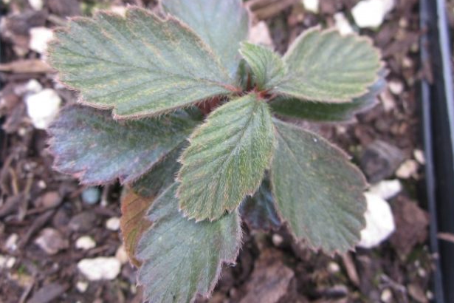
<question>Order the light colored rock located at (100,268) and the green leaf located at (137,63) by distance to the camera: which is closest?</question>
<answer>green leaf</answer>
<question>Pixel (380,21) is how far from the camera? [inches]</question>
<answer>6.7</answer>
<question>In this picture, how far from the camera is the purple tinged leaf located at (113,144)? [inches]</question>
<answer>4.8</answer>
<question>which of pixel (86,133) and pixel (31,235) does the camera see from farther away</question>
<answer>pixel (31,235)</answer>
<question>Between the purple tinged leaf located at (113,144) and the light colored rock located at (100,268), how far is it? [inches]</question>
<answer>1.4</answer>
